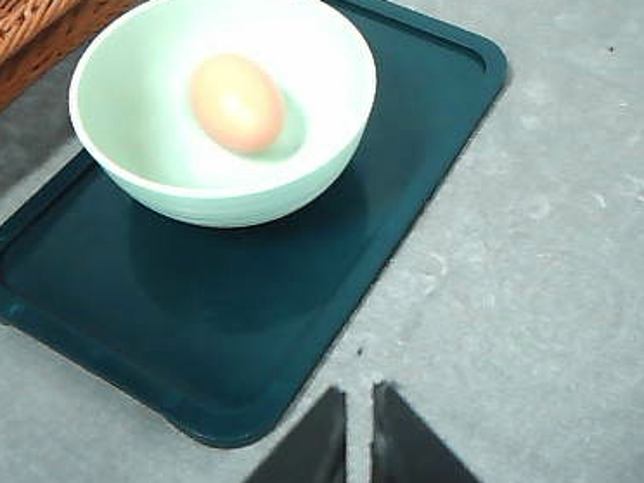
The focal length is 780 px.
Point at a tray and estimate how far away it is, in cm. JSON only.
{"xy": [210, 322], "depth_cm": 34.5}
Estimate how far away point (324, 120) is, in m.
0.38
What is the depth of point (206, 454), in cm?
31.4
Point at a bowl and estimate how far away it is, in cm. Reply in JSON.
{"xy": [132, 118], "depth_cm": 36.8}
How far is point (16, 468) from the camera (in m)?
0.31
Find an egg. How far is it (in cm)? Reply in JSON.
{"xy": [236, 101], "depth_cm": 38.6}
